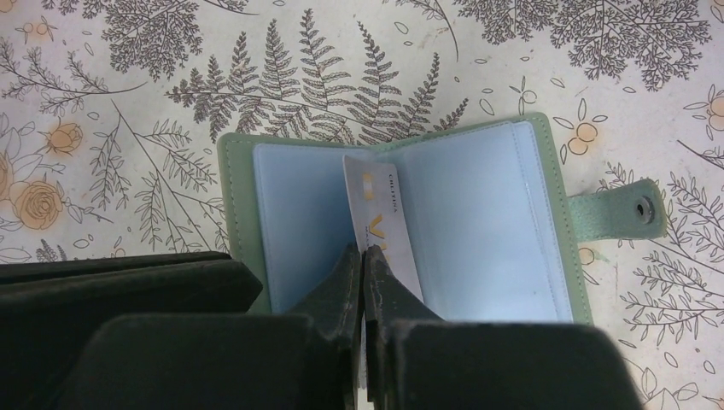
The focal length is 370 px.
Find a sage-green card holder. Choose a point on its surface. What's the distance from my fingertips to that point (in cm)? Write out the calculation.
Where the fingertips would meet: at (363, 254), depth ~ 14.9 cm
Sage-green card holder: at (499, 226), depth ~ 16.7 cm
Ahead = object depth - fingertip depth = 16.7 - 14.9 = 1.8 cm
Right of the fingertips ~ 6.1 cm
Down from the fingertips ~ -1.0 cm
Distance = sqrt(ahead**2 + right**2 + down**2) = sqrt(1.8**2 + 6.1**2 + (-1.0)**2) = 6.4 cm
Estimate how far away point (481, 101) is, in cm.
18.0
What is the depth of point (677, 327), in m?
0.163
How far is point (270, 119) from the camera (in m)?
0.191
